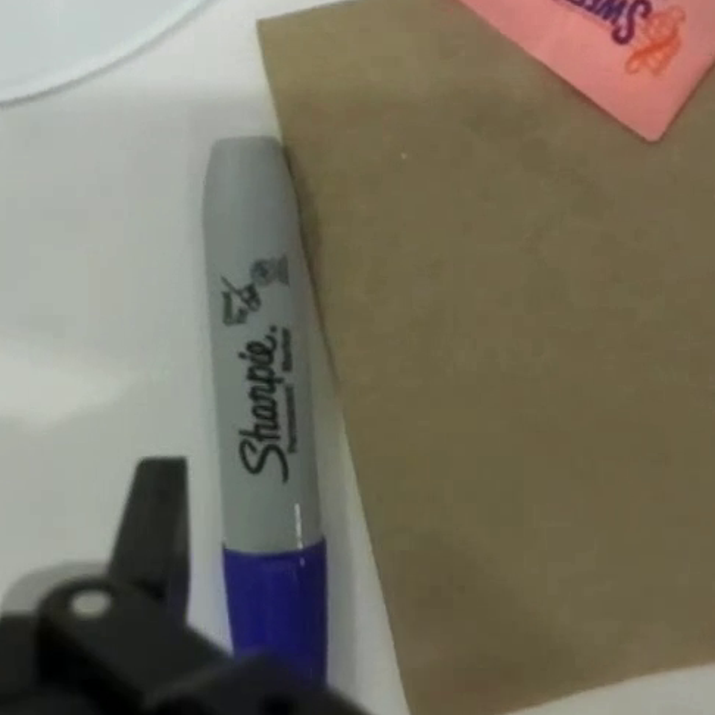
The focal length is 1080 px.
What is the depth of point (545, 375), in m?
0.240
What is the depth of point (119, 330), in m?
0.233
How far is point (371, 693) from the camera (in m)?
0.257
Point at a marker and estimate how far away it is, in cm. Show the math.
Pixel: (274, 603)
Endpoints: (216, 413), (311, 407)
Size in pixels = √((311 - 216)² + (413 - 407)²) = 95 px
Actual size ≈ 2.0 cm
Depth = focal length × actual size / size in pixels = 1080 × 2.0 / 95 = 22.7 cm
